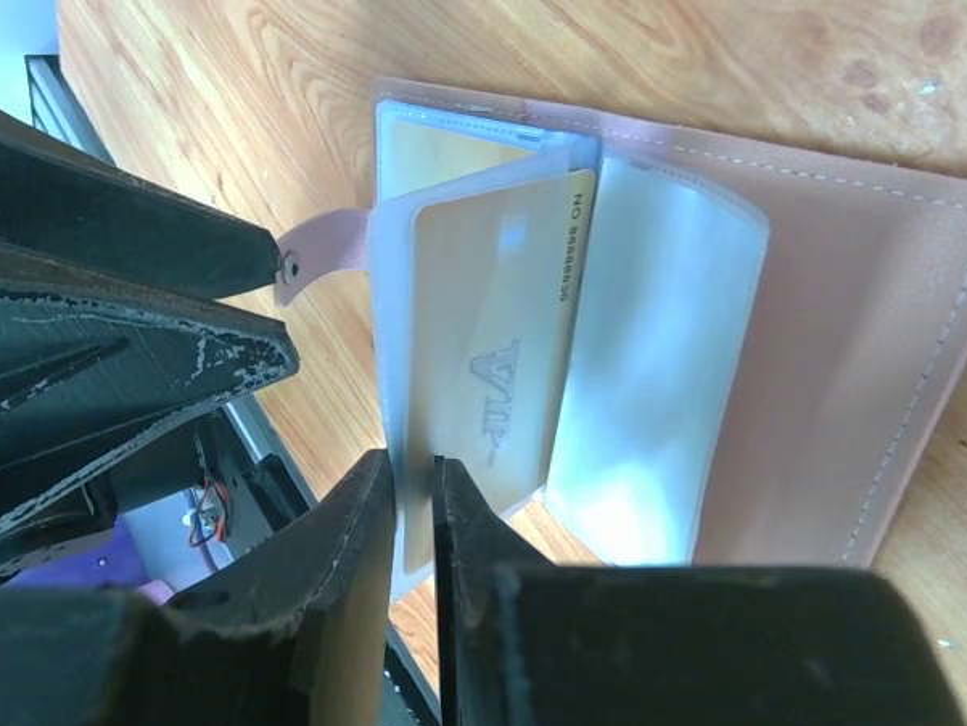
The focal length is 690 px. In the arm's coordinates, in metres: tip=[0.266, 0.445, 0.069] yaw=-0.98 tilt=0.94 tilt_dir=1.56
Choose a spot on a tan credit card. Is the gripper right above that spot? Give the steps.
Tan credit card: pixel (501, 237)
Going straight down, the gripper lands at: (505, 426)
Offset right in the image ≈ 0.009 m
Offset up in the image ≈ 0.048 m
Image right, in the arm's axes = (cos(yaw), sin(yaw)) = (cos(-0.98), sin(-0.98)) = (0.557, -0.830)
Image up, in the arm's axes = (-sin(yaw), cos(yaw)) = (0.830, 0.557)
Move = offset right × image right + offset up × image up = 0.009 × (0.557, -0.830) + 0.048 × (0.830, 0.557) = (0.045, 0.019) m
New position = tip + move = (0.266, 0.445) + (0.045, 0.019) = (0.311, 0.464) m
Distance to move = √(0.045² + 0.019²) = 0.049 m
Lined up (within 0.02 m)? 0.049 ≥ 0.02, so no
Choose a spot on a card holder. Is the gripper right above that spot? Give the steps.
Card holder: pixel (895, 240)
Going straight down, the gripper lands at: (505, 426)
Offset right in the image ≈ 0.066 m
Offset up in the image ≈ 0.051 m
Image right, in the arm's axes = (cos(yaw), sin(yaw)) = (cos(-0.98), sin(-0.98)) = (0.557, -0.830)
Image up, in the arm's axes = (-sin(yaw), cos(yaw)) = (0.830, 0.557)
Move = offset right × image right + offset up × image up = 0.066 × (0.557, -0.830) + 0.051 × (0.830, 0.557) = (0.079, -0.026) m
New position = tip + move = (0.266, 0.445) + (0.079, -0.026) = (0.345, 0.419) m
Distance to move = √(0.079² + (-0.026)²) = 0.083 m
Lined up (within 0.02 m)? 0.083 ≥ 0.02, so no
